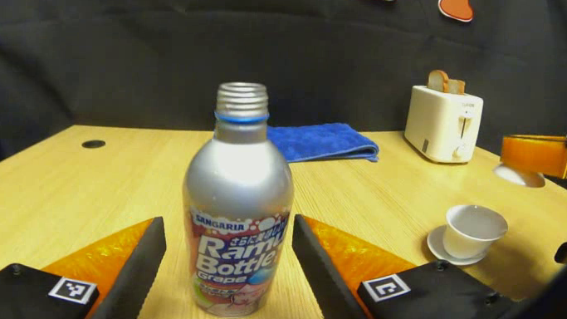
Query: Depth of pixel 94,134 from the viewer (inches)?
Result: That's 19.7in.
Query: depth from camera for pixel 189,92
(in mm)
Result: 550mm from the camera.
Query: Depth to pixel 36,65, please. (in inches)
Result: Maybe 15.4in.
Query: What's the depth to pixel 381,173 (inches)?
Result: Estimated at 18.6in.
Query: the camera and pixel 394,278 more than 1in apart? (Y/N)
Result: Y
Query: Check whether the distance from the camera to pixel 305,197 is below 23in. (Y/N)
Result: Y
